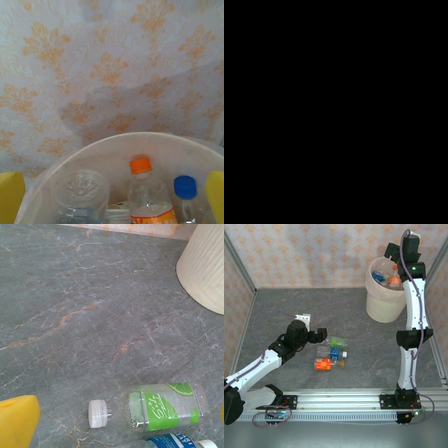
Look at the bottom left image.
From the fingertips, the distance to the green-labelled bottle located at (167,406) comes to 153 mm.
